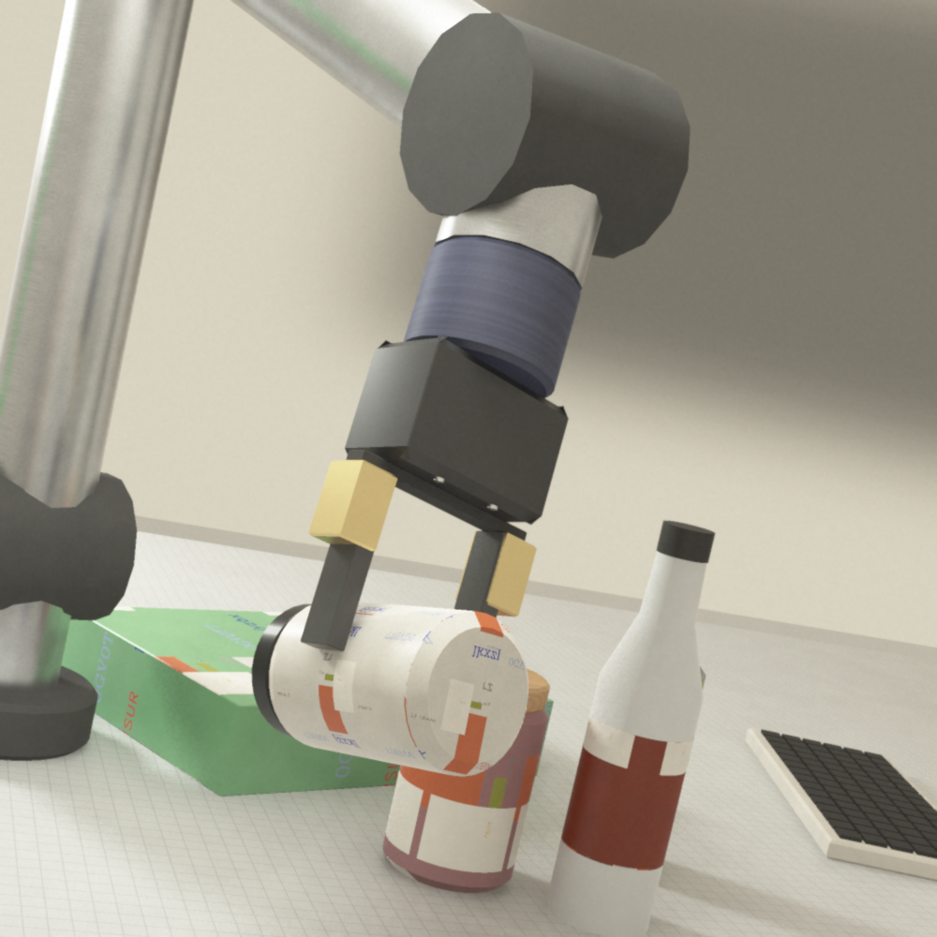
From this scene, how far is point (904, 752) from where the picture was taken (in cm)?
152.5

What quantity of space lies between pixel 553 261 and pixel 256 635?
523 millimetres

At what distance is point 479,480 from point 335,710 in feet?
0.39

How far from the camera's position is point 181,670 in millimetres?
1014

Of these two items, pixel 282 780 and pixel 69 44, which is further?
pixel 282 780

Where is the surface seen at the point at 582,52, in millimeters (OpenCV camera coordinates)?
(53, -194, 737)

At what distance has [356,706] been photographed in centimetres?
65.7

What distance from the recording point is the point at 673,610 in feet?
2.89

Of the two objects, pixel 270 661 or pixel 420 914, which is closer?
pixel 270 661

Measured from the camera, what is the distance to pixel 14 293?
95.6cm

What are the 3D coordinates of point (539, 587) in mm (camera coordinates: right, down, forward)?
(259, 433, 5791)

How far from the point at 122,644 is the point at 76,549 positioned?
0.12 meters

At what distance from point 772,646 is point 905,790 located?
0.66 metres

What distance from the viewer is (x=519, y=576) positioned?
73.4cm

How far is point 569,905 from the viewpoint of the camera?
890mm

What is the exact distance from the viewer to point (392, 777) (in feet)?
3.50

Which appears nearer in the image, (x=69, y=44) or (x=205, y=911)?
(x=205, y=911)
